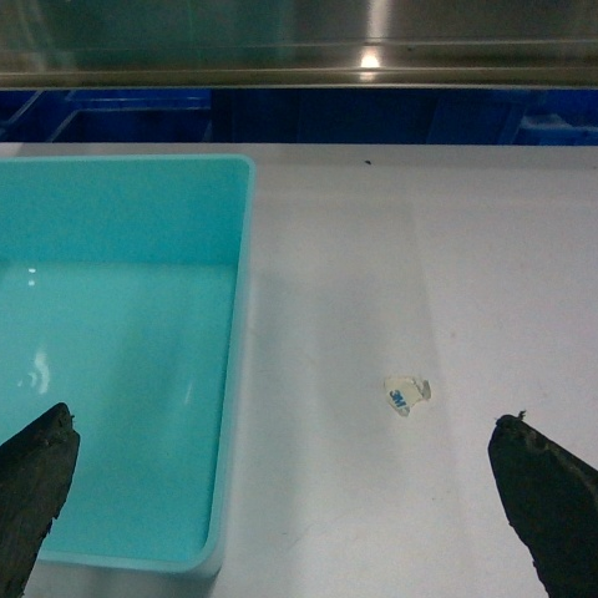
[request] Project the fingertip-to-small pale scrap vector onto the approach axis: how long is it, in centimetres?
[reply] about 17.5cm
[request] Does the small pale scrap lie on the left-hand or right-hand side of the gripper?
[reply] right
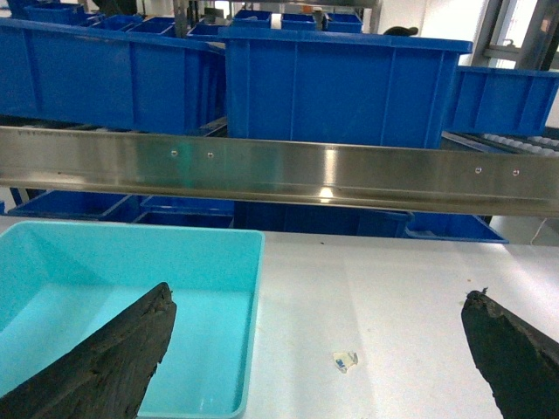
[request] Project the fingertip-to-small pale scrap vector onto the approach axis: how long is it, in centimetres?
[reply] about 18.6cm
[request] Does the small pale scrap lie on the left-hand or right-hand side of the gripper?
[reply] right
